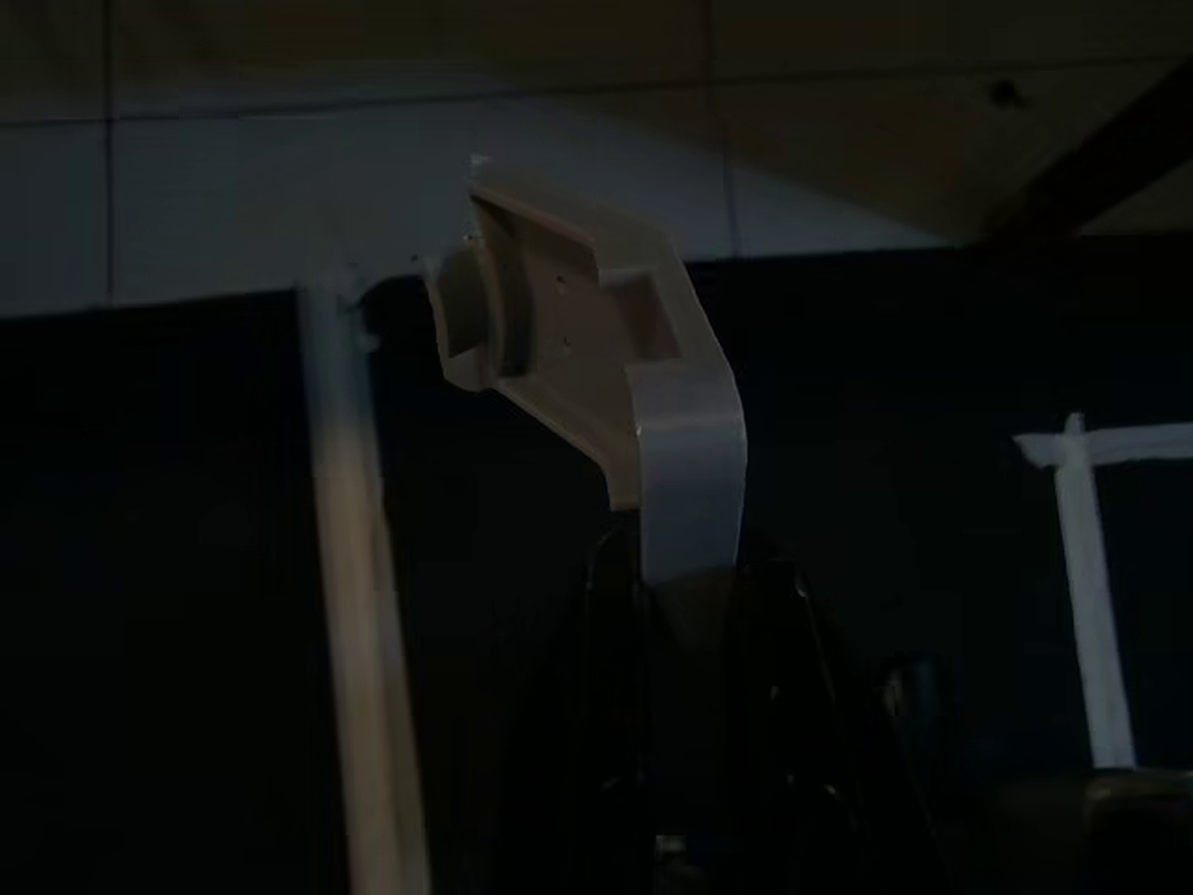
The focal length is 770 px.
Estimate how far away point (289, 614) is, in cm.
67.0
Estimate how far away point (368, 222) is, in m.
0.723
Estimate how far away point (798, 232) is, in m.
0.748
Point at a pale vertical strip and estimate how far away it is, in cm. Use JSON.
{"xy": [379, 763], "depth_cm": 65.3}
